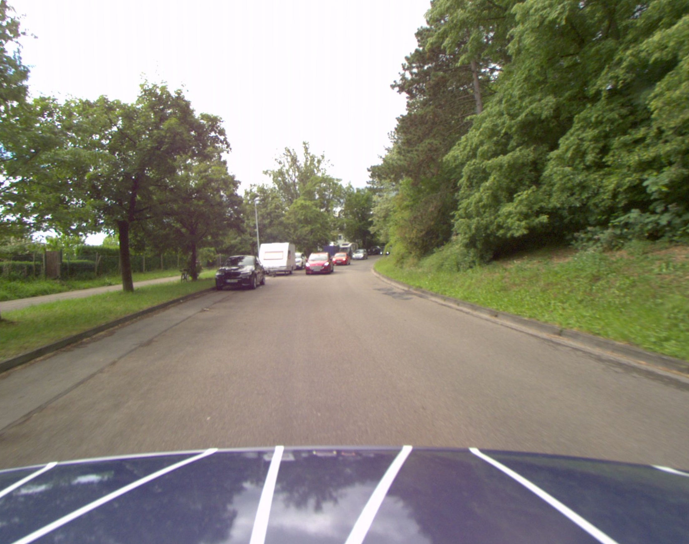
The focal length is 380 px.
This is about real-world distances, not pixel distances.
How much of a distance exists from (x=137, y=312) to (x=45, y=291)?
36.5ft

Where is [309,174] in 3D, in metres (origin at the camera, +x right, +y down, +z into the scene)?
(-7.54, -18.59, 71.58)

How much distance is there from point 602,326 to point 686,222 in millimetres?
4105

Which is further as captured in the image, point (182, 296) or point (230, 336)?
point (182, 296)

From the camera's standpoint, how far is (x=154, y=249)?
62.5 ft

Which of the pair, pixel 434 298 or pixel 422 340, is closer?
pixel 422 340

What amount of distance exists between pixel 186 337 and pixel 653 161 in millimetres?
10741

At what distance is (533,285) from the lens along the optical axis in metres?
11.2

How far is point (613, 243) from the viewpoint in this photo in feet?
34.8

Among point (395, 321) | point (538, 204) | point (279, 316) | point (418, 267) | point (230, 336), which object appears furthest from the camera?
point (418, 267)

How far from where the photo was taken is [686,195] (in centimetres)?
936

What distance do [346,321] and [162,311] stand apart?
18.3 ft

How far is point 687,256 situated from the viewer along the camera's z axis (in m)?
9.44

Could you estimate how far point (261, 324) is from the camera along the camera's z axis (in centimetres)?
915

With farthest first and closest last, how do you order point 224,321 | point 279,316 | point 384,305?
point 384,305
point 279,316
point 224,321

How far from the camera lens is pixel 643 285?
867 cm

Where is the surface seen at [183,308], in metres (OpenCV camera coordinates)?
(-5.46, 1.22, 11.91)

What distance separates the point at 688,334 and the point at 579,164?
6170 mm

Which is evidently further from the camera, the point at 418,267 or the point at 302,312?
the point at 418,267

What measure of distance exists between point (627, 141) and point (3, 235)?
48.4 feet

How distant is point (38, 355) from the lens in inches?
220

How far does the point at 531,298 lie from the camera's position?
1052 cm

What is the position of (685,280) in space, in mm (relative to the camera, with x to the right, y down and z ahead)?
(6079, 127, 8202)
